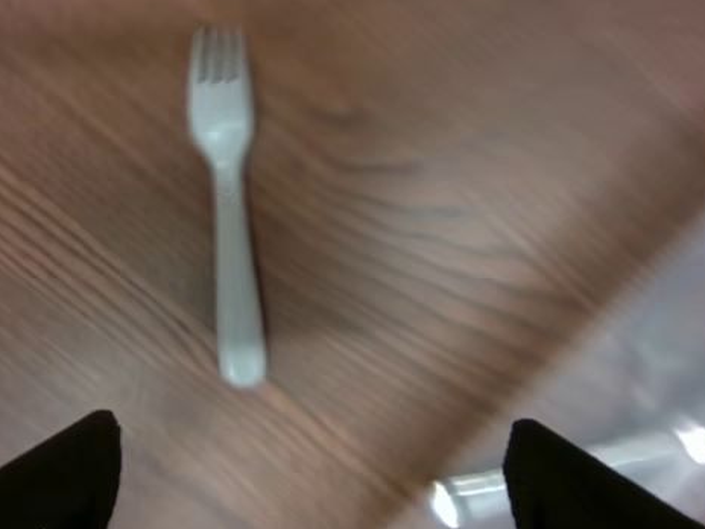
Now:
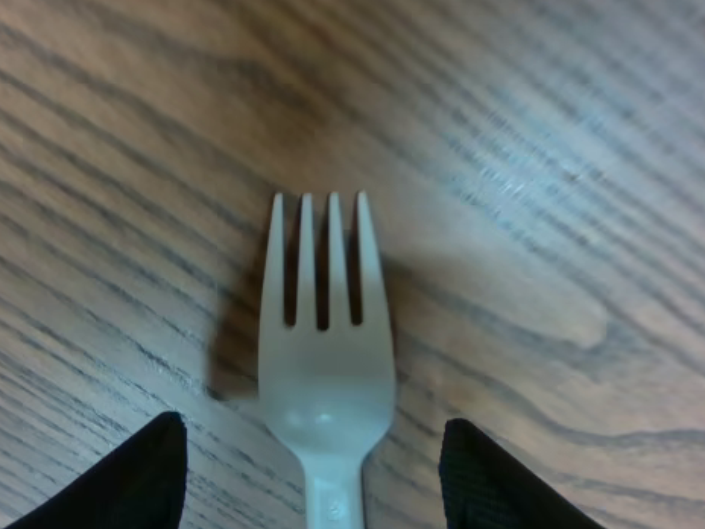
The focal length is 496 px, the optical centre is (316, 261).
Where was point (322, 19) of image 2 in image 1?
out of view
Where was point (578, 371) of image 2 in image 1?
[342, 130]
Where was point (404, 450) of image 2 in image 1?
[260, 169]
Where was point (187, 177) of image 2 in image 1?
[169, 17]
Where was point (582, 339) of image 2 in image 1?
[344, 114]
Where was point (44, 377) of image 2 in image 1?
[83, 116]
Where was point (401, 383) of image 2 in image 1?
[260, 131]
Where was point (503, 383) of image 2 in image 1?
[308, 134]
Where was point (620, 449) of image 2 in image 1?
[363, 175]
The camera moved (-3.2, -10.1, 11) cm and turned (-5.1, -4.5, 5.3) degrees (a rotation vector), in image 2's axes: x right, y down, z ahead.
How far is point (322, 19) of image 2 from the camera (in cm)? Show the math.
Same point in image 1: out of view, so can't triangulate
Estimated depth ≈ 8.6 cm
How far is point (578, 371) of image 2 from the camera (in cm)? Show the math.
Same point in image 1: (342, 130)
Lens distortion: small
Corrected for the turn = (342, 130) rotated by (5.1, 4.5, -5.3) degrees = (368, 77)
Parallax in y = 77 − 371 = -294 px
Pixels from centre = 77 − 261 = -184 px
Depth = (focal length × move down − pixels from centre × move ahead) ÷ parallax = (496 × (-10.1) − (-184) × 11) ÷ (-294) = (-5009.6 − (-2024)) ÷ (-294) = -2985.6 ÷ (-294) = 10.2 cm
